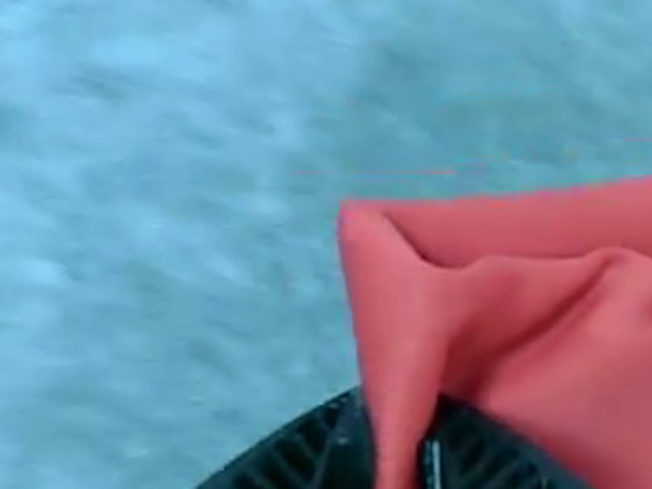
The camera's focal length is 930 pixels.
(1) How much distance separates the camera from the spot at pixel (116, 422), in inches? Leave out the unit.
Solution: 8.7
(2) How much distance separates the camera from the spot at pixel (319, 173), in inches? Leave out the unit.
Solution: 9.3
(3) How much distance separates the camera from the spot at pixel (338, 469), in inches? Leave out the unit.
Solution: 4.5
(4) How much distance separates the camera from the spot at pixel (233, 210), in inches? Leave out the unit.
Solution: 9.1
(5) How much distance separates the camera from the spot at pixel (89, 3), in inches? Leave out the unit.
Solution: 9.3
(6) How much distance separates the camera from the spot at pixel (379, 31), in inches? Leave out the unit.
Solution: 9.6
